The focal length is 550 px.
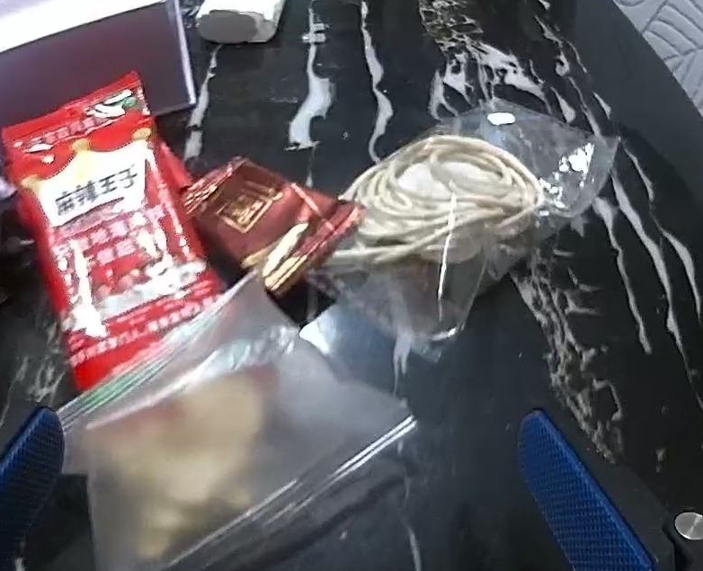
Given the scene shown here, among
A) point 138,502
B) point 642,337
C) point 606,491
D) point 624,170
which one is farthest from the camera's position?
point 624,170

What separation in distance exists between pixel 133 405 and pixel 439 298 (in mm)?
89

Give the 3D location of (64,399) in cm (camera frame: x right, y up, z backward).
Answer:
(-9.5, -4.0, -16.5)

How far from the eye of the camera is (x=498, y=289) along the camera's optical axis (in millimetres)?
190

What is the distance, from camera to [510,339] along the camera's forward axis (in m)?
0.179

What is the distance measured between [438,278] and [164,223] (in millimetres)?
90

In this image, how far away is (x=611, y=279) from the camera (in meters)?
0.191

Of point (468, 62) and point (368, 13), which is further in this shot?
point (368, 13)

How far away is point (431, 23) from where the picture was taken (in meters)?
0.284

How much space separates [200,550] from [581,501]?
0.094m

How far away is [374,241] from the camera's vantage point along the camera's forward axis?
0.573 ft

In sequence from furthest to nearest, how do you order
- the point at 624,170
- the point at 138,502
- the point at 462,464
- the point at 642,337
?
1. the point at 624,170
2. the point at 642,337
3. the point at 462,464
4. the point at 138,502

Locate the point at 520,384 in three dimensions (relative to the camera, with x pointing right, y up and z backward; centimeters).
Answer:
(5.4, -3.2, -17.0)

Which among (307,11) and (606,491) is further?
(307,11)

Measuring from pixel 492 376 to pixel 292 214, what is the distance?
8.5 centimetres

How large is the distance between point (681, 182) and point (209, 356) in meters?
0.214

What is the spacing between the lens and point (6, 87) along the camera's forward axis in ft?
0.657

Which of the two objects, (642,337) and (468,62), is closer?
(642,337)

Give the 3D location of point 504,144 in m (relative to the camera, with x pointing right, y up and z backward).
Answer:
(0.059, 0.052, -0.200)

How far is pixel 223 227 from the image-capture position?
0.186 m

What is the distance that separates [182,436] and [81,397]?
0.107ft

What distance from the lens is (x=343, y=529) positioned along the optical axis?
14.6 centimetres

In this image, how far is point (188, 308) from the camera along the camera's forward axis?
164mm
